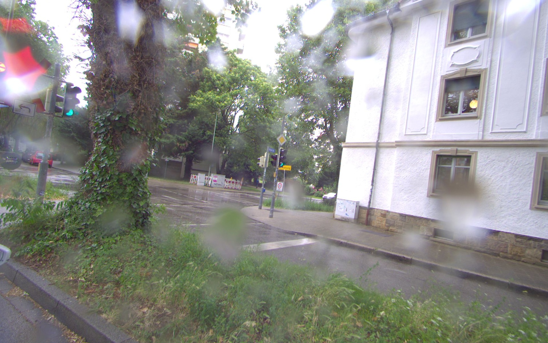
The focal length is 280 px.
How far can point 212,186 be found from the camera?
32.8 m

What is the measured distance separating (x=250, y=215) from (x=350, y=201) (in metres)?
4.95

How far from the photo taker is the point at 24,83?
6.37 m

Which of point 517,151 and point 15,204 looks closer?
point 15,204

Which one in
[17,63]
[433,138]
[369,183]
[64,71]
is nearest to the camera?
[17,63]

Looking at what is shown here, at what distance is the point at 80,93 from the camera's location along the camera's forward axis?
7020 millimetres

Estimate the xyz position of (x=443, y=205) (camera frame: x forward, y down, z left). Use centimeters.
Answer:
(1104, 100, -659)

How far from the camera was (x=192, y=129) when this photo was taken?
104ft

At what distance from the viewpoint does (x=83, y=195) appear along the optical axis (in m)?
11.1

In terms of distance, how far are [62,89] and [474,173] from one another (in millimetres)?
13110

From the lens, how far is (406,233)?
38.9 ft

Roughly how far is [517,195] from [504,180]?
61 centimetres

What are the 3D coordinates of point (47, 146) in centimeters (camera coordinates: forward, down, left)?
(683, -76, 553)

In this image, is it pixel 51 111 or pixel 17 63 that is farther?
pixel 51 111

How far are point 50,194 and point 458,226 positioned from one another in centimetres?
1426

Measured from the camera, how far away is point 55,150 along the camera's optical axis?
682 centimetres

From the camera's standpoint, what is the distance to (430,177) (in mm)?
11446

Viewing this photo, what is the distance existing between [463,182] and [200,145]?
28.7 m

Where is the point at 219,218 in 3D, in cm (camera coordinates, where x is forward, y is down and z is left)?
(1062, 144, 209)

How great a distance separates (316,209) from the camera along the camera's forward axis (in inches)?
759

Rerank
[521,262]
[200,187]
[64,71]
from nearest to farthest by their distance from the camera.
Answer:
1. [64,71]
2. [521,262]
3. [200,187]

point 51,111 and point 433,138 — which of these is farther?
point 433,138

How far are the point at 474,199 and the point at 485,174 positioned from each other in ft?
3.03
